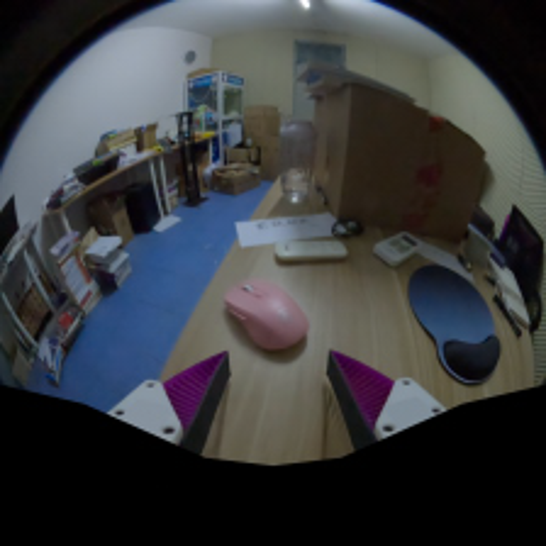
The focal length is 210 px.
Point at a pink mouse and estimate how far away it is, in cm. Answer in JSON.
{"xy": [271, 320], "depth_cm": 21.7}
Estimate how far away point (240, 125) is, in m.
2.744
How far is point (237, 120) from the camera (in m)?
2.785
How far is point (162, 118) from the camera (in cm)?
199.9
